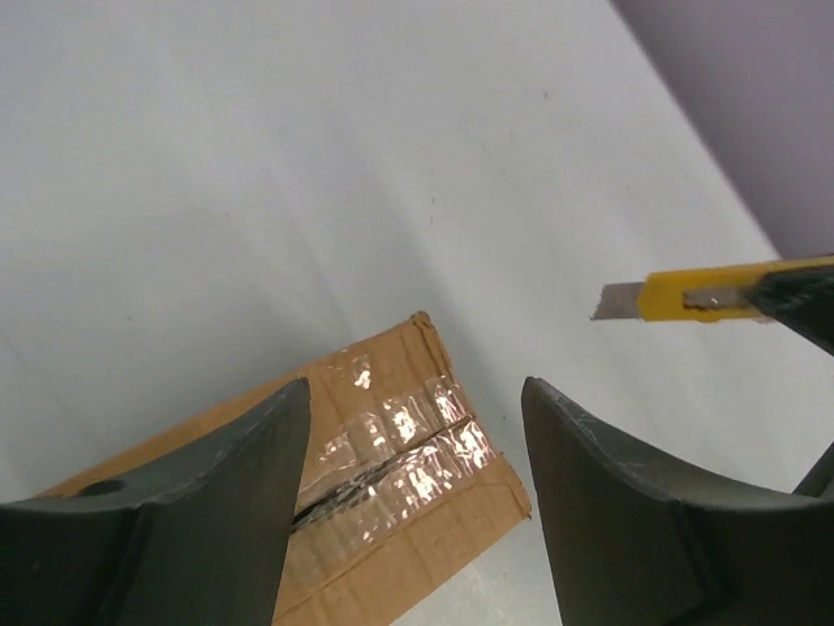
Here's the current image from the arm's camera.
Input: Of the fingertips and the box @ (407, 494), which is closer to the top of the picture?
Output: the fingertips
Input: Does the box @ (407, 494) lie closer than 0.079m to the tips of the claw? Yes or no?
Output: no
